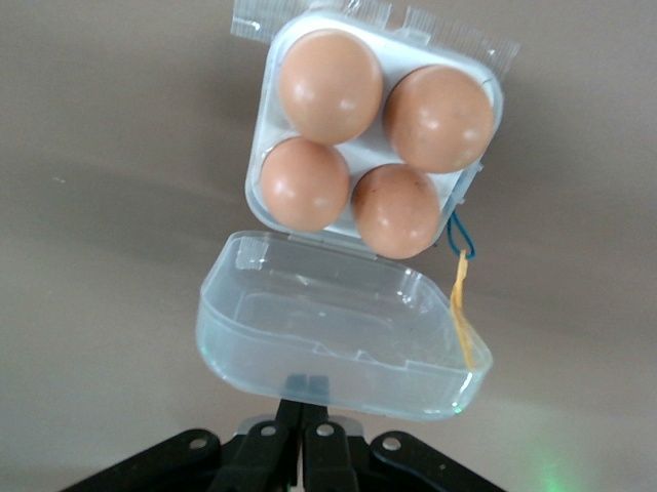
is there a brown egg here
Answer: Yes.
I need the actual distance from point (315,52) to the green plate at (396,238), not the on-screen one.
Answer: The camera can't see the green plate from here.
Checking: how far is point (624,197) from my camera right now?
Answer: 23.3 cm.
